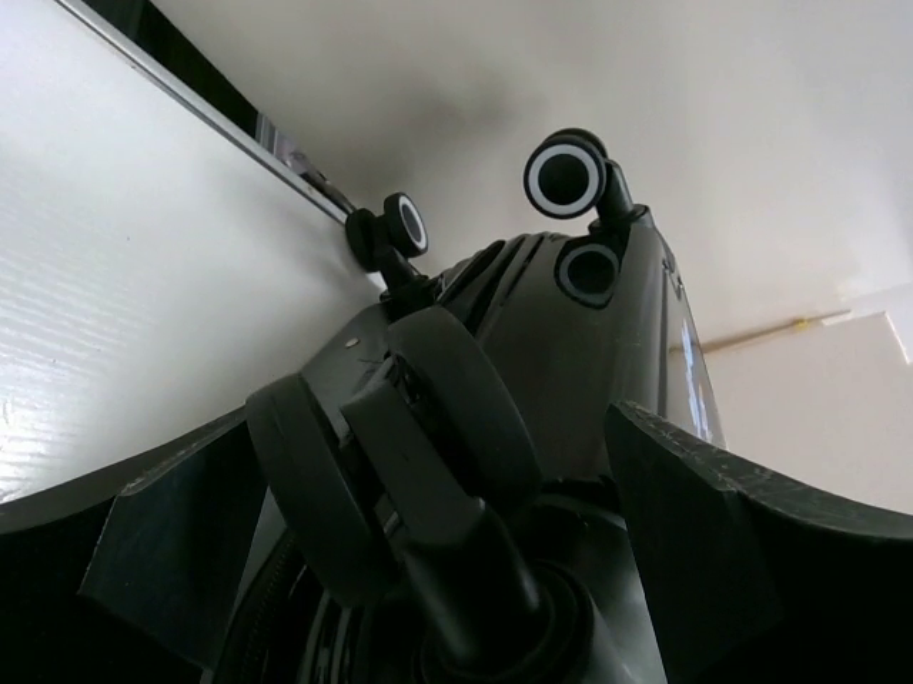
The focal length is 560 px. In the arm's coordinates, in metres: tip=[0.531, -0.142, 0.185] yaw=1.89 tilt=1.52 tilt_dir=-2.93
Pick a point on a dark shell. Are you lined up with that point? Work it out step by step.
Dark shell: pixel (628, 358)
Spot straight below the gripper: (73, 490)
Error right in the picture ≈ 0.090 m
Error up in the picture ≈ 0.050 m
Picture right, in the arm's axes = (cos(yaw), sin(yaw)) = (cos(1.89), sin(1.89)) = (-0.314, 0.949)
Picture up, in the arm's axes = (-sin(yaw), cos(yaw)) = (-0.949, -0.314)
Move = error right * picture right + error up * picture up = 0.090 * (-0.314, 0.949) + 0.050 * (-0.949, -0.314) = (-0.076, 0.070) m
New position = tip + move = (0.531, -0.142) + (-0.076, 0.070) = (0.455, -0.072) m
Distance to move = sqrt((-0.076)^2 + 0.070^2) = 0.103 m
Lined up (within 0.02 m)? 0.103 >= 0.02, so no
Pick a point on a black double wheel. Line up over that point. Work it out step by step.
Black double wheel: pixel (457, 413)
Spot straight below the gripper: (73, 490)
Error right in the picture ≈ -0.027 m, ignoring height (the point only appears right of the landing spot because of the viewpoint)
Error up in the picture ≈ -0.018 m, ignoring height (the point only appears above the landing spot because of the viewpoint)
Picture right, in the arm's axes = (cos(yaw), sin(yaw)) = (cos(1.89), sin(1.89)) = (-0.314, 0.949)
Picture up, in the arm's axes = (-sin(yaw), cos(yaw)) = (-0.949, -0.314)
Move = error right * picture right + error up * picture up = -0.027 * (-0.314, 0.949) + (-0.018) * (-0.949, -0.314) = (0.026, -0.020) m
New position = tip + move = (0.531, -0.142) + (0.026, -0.020) = (0.557, -0.162) m
Distance to move = sqrt(0.026^2 + (-0.020)^2) = 0.033 m
Already lined up (within 0.02 m)? 0.033 >= 0.02, so no
